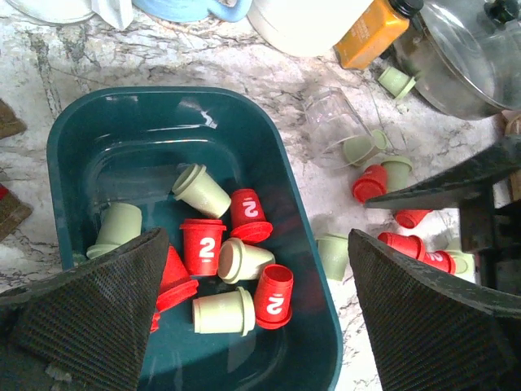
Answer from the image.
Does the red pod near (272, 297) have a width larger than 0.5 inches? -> Yes
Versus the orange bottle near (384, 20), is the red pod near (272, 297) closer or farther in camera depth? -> closer
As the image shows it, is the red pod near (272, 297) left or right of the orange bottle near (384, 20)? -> left
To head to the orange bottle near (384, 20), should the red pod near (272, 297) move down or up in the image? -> up
